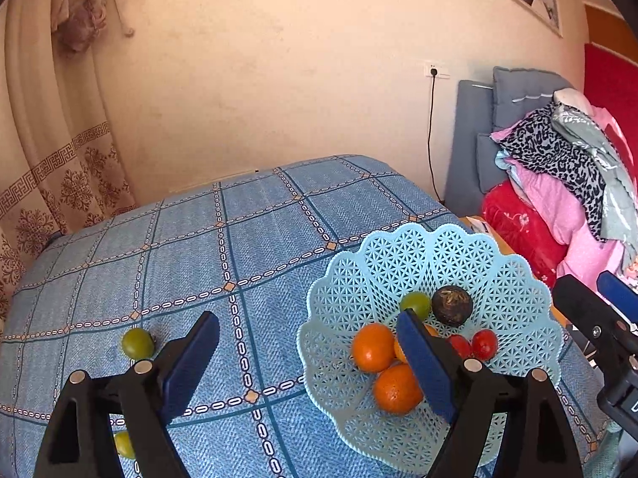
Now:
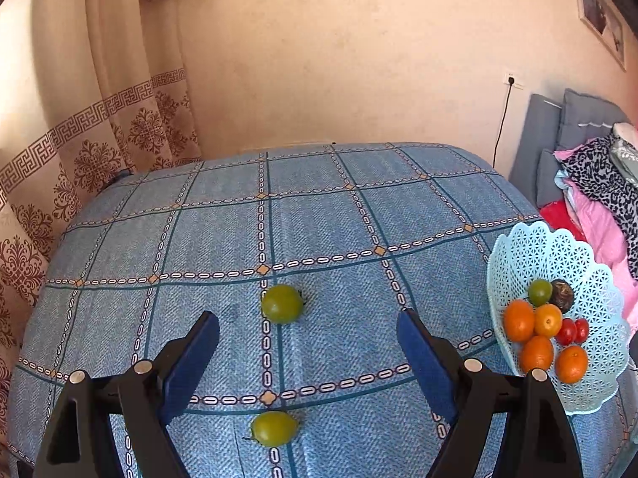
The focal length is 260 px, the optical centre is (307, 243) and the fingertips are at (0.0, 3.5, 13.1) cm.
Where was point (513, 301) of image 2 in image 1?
[372, 323]
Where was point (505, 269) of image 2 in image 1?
[362, 288]
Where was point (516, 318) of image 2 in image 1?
[362, 346]
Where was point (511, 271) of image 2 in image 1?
[373, 288]
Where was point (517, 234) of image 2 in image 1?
[374, 245]
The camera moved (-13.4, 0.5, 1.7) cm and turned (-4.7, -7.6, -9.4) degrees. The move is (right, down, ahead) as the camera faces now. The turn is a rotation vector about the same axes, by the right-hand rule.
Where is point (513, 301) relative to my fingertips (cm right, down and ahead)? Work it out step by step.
Same point in image 1: (372, 323)
Lens distortion: too large to triangulate
Estimated depth ≈ 18.6 cm
Right of the camera ≈ 19.8 cm
Down from the camera ≈ 5.6 cm
Offset = (right, down, depth) − fingertips = (19.8, 5.6, 18.6) − (0.0, 3.5, 13.1) = (19.8, 2.1, 5.5) cm
Is that point where the fingertips would close? no
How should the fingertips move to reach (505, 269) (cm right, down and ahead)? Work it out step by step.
Same point in image 1: (362, 288)
Lens distortion: too large to triangulate
Estimated depth ≈ 21.5 cm
Right of the camera ≈ 21.0 cm
Down from the camera ≈ 2.8 cm
Offset = (right, down, depth) − fingertips = (21.0, 2.8, 21.5) − (0.0, 3.5, 13.1) = (21.0, -0.7, 8.4) cm
Is that point where the fingertips would close? no
